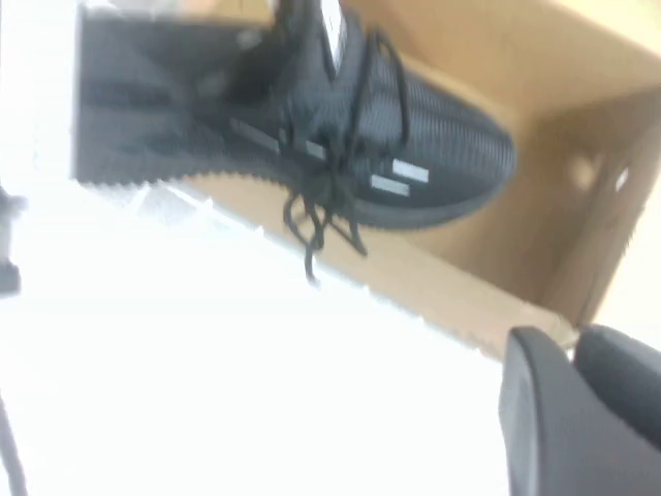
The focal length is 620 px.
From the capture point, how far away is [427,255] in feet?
1.198

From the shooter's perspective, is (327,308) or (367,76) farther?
(327,308)

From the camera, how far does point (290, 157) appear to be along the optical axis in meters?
0.287

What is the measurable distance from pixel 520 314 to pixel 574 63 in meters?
0.212

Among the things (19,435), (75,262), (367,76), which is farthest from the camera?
(75,262)

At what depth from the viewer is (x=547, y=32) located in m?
0.449

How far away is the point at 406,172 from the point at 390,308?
186 mm

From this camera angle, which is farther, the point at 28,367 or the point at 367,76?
the point at 28,367

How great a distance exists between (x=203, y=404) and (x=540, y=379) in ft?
1.251

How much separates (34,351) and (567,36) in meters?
0.443

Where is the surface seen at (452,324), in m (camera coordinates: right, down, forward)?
(0.098, 0.052, 0.467)

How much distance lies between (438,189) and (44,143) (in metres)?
0.343

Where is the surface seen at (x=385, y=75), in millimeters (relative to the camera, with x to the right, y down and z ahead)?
(30, -84, 290)

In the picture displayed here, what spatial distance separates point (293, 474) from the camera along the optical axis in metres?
0.435

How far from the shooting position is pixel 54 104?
0.520 m

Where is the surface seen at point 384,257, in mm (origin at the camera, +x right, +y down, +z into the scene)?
(41, 2, 406)

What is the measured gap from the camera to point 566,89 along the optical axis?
1.597 feet

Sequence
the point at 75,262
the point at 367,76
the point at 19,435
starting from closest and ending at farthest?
the point at 367,76 < the point at 19,435 < the point at 75,262

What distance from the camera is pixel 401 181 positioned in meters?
0.315

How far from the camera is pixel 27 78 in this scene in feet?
1.728

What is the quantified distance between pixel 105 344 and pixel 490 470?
0.954ft

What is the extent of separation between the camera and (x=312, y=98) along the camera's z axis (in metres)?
0.269

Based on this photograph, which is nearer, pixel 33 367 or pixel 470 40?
pixel 33 367
